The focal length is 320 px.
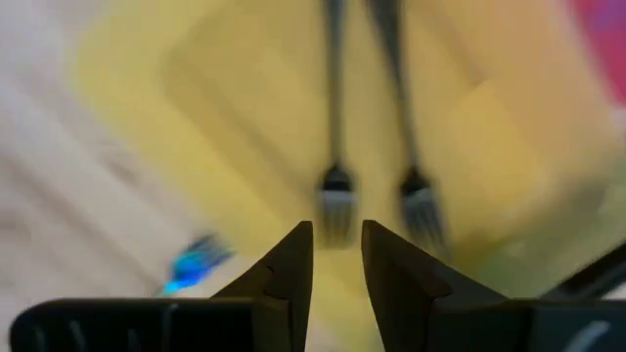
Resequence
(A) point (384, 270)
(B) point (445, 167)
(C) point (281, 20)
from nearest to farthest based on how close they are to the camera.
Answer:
(A) point (384, 270)
(C) point (281, 20)
(B) point (445, 167)

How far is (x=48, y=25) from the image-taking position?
19.0 centimetres

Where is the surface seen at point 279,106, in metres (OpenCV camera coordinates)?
(-0.020, -0.047, 0.208)

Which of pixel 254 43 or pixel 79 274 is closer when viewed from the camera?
pixel 254 43

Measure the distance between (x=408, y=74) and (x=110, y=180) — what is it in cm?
21.4

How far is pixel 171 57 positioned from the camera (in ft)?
0.65

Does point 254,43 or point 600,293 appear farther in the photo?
point 600,293

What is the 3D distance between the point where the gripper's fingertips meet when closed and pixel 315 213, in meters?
0.12

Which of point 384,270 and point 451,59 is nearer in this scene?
point 384,270

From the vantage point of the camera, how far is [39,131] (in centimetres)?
20.7

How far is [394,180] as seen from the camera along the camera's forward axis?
22.4 cm

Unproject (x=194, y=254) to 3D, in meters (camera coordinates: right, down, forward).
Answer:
(-0.087, 0.058, 0.236)

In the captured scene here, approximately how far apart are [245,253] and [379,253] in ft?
0.56

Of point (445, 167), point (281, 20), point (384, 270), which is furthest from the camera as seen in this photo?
point (445, 167)

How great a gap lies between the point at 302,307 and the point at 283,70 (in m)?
0.16

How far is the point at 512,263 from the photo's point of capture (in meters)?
0.24

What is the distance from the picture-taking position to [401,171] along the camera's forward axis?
22.2 cm

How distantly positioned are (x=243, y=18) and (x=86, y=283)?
0.23 m

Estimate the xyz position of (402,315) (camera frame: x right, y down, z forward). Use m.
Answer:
(0.021, 0.031, 0.071)

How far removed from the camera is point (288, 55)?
200mm

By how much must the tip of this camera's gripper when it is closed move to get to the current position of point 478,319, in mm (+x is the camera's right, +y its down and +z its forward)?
(14, 2, -64)

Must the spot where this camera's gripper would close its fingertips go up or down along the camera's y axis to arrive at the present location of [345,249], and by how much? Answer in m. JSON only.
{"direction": "down", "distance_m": 0.036}

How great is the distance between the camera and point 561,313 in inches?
1.35

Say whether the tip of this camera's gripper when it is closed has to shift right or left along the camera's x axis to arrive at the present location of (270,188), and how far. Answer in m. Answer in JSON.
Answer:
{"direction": "left", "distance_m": 0.039}

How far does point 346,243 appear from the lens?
236mm

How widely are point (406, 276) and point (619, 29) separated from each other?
0.23 metres

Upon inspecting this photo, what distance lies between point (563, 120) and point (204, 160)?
24.9 cm
